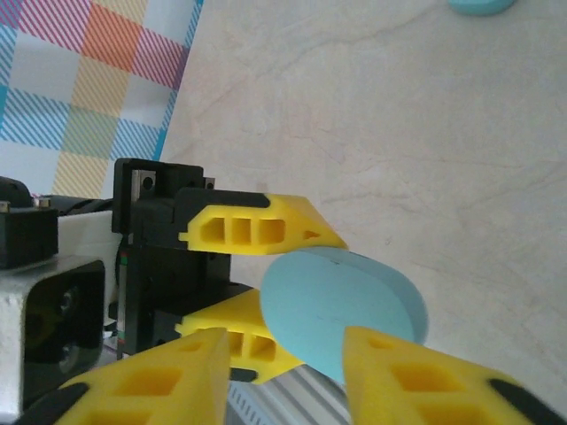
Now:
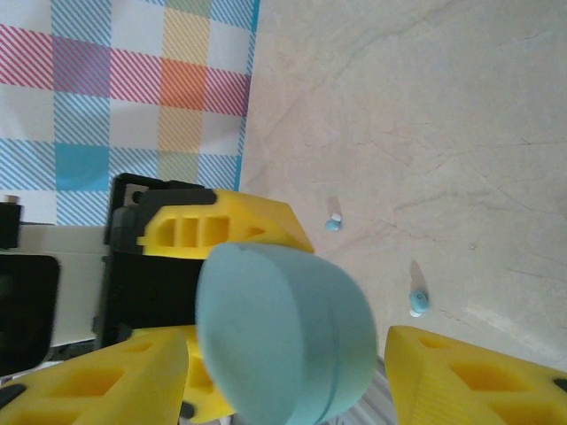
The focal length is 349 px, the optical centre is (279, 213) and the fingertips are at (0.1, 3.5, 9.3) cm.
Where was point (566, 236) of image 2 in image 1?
[460, 239]
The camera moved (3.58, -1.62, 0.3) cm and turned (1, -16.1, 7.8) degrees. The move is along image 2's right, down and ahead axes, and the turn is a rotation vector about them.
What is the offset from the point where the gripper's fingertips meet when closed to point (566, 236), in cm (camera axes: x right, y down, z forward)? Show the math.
Match in image 1: (460, 239)
Lens distortion: small
Corrected for the turn = (460, 239) rotated by (-1, 16.1, -7.8) degrees = (613, 214)
Parallax in x = 613 - 566 = 47 px
Pixels from centre = 613 - 279 = 334 px
Depth = (focal length * move right - pixels from centre * move ahead) / parallax = (349 * 3.58 - 334 * 0.3) / 47 = (1249.42 - 100.2) / 47 = 1149.22 / 47 = 24.5 cm
Right of the camera: about 20.4 cm
Down from the camera: about 1.6 cm
From the fingertips = (right, down, depth) - fingertips = (20.4, 1.6, 24.5) - (0.1, 3.5, 9.3) = (20.3, -1.9, 15.2) cm
If I closed now, would that point be between the fingertips? no
